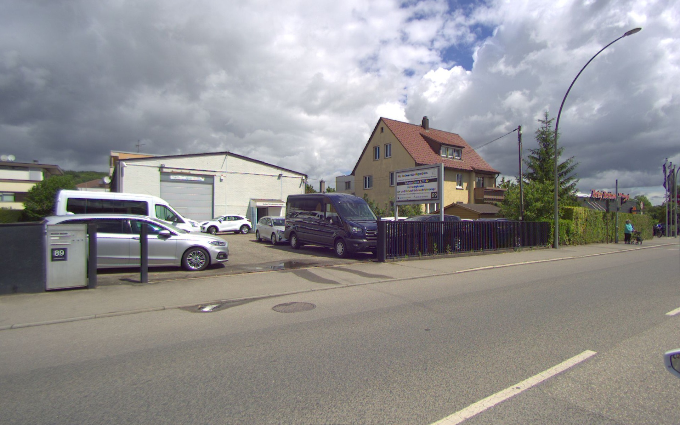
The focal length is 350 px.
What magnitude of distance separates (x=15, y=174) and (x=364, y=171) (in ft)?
149

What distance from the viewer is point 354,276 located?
912 centimetres

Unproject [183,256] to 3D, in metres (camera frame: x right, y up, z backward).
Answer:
(-4.33, -1.09, -9.53)

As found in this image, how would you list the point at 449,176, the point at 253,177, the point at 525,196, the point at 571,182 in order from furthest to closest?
1. the point at 449,176
2. the point at 253,177
3. the point at 571,182
4. the point at 525,196

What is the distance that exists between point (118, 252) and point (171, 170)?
20.2 m

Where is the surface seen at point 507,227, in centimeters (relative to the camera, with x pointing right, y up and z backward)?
(782, -55, -1653)

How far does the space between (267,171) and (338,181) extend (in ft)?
156

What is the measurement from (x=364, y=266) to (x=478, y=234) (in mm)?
7132

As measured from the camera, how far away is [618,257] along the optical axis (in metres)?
13.9

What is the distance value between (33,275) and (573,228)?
24.0 meters

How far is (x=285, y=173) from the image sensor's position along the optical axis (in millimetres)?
32508

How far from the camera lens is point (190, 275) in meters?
8.46

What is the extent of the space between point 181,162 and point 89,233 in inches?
861

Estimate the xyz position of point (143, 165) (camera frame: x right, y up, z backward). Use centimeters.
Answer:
(-1476, 350, -2589)

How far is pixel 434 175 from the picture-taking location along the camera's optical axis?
14.5 m

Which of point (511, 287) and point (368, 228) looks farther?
point (368, 228)

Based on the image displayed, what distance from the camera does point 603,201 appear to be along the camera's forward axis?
76.2 feet

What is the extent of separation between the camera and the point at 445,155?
3498 centimetres

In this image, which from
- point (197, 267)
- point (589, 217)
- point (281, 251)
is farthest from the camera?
point (589, 217)

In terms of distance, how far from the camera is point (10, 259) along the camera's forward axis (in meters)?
6.58

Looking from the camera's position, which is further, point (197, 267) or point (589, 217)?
point (589, 217)

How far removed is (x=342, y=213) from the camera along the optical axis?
43.0ft

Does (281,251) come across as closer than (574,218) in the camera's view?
Yes
